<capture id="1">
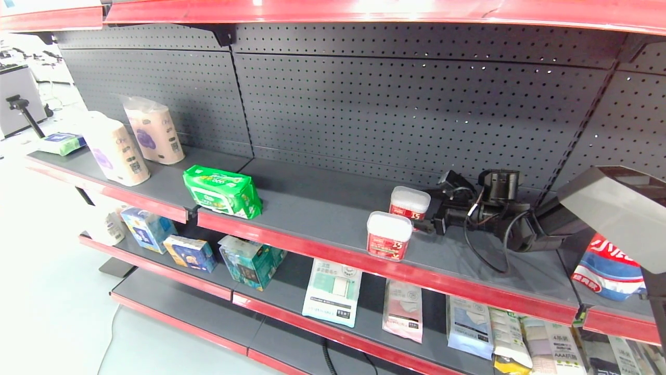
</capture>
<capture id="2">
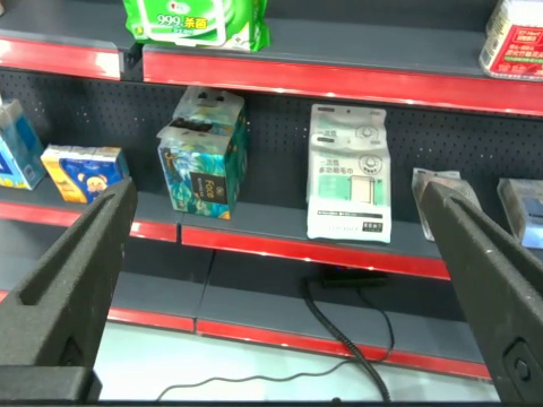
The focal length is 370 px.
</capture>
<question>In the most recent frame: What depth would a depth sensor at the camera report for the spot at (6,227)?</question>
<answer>125.2 cm</answer>
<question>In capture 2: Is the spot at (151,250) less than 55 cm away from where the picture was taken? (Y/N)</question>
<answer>N</answer>
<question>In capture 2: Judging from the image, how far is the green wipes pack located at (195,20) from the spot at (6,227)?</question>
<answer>119.4 cm</answer>
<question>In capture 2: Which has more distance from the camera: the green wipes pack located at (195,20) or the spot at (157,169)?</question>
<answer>The spot at (157,169)</answer>
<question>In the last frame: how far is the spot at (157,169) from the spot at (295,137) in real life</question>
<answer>35.9 cm</answer>
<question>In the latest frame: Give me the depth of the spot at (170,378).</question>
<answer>105.0 cm</answer>
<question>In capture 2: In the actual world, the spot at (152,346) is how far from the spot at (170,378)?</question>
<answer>11.1 cm</answer>
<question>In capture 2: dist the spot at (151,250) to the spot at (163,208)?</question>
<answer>39.7 cm</answer>
